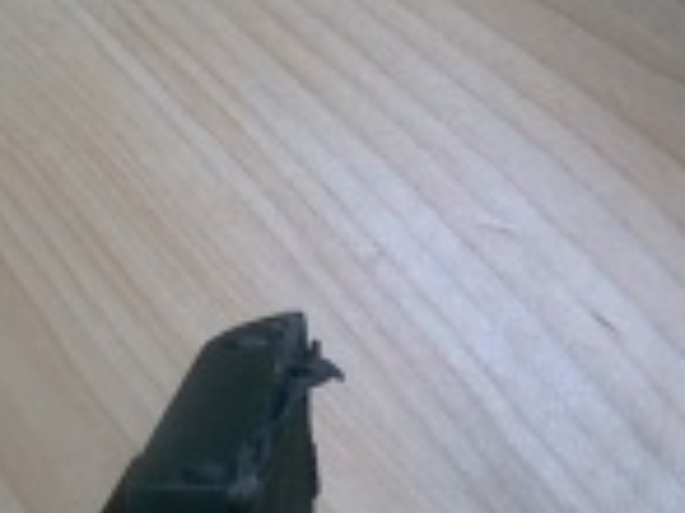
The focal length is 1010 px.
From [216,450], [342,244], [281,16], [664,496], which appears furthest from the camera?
[281,16]

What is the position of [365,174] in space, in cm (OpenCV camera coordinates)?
(0.5, -1.5, 18.6)

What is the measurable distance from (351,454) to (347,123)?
0.065 m

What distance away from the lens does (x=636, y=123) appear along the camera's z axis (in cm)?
17.9

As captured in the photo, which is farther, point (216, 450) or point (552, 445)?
point (552, 445)

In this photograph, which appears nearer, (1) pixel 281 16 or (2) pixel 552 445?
(2) pixel 552 445

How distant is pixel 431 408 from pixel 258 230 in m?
0.047

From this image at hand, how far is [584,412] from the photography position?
0.504 ft

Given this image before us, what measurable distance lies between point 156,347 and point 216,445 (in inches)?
4.00

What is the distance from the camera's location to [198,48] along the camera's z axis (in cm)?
21.0

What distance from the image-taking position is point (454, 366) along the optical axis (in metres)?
0.162

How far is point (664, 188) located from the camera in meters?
0.171

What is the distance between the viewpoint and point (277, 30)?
0.208 m

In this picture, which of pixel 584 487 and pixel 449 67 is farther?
pixel 449 67

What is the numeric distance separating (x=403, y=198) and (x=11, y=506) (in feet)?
0.274

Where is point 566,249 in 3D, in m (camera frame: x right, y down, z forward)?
(0.038, -0.001, 0.169)

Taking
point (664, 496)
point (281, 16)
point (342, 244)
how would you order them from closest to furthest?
point (664, 496)
point (342, 244)
point (281, 16)

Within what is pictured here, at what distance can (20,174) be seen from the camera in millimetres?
202

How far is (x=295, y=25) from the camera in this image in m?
0.208

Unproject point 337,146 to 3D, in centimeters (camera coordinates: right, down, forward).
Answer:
(0.0, -2.0, 19.0)

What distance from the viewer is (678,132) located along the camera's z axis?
0.177 meters

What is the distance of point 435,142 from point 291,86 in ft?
0.106

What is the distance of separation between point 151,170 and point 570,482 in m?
0.098
